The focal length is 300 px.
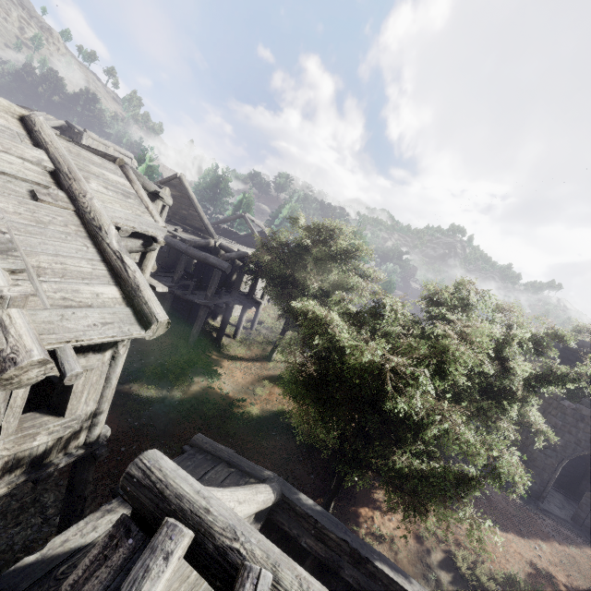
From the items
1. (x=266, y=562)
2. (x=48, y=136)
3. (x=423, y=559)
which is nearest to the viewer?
(x=266, y=562)

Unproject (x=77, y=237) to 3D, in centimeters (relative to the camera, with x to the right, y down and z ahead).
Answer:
(-423, -112, 572)

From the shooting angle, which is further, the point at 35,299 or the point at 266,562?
the point at 35,299

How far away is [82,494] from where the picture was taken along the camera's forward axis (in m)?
6.36

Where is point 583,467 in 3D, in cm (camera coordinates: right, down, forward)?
(1967, 1177, 2020)

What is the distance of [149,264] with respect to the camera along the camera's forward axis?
29.3 ft

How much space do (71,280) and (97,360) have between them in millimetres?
1558

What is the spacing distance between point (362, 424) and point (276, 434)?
229 inches

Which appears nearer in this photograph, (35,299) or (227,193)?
(35,299)

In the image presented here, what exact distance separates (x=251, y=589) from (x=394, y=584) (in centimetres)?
601

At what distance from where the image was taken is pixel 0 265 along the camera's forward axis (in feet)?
13.4

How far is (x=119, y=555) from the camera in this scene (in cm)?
231

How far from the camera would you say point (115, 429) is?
10.9 m

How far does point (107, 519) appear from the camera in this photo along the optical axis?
515 cm

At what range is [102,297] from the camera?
17.2 ft

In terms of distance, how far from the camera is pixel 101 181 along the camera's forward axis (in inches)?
306

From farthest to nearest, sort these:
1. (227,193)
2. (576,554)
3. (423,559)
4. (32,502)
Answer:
1. (227,193)
2. (576,554)
3. (423,559)
4. (32,502)

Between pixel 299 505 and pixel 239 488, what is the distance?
259cm

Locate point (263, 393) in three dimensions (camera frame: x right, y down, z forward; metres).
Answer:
(-1.69, 5.21, 15.66)

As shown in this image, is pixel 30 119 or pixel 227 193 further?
pixel 227 193

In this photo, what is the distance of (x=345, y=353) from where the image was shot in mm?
8703

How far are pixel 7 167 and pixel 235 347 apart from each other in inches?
608

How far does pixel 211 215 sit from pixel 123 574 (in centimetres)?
4764
